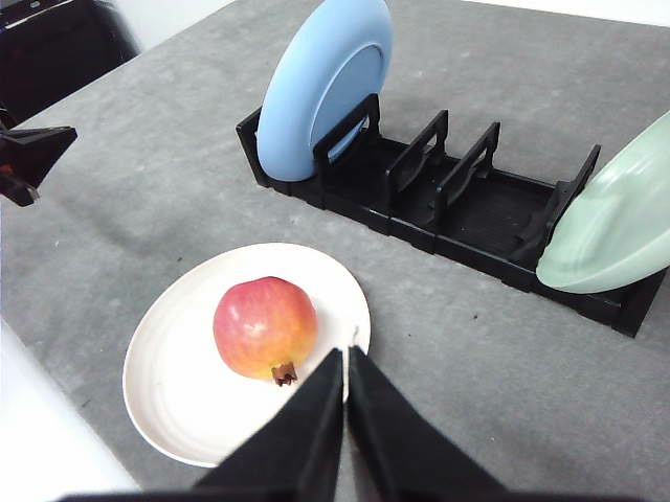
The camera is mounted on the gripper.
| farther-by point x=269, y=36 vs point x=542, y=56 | 19.6 cm |
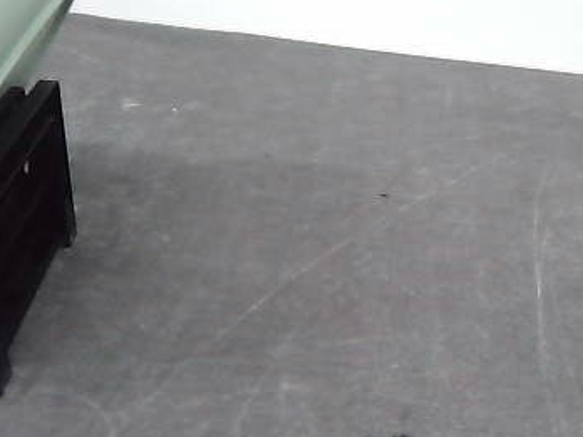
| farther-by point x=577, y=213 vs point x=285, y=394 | 15.8 cm |
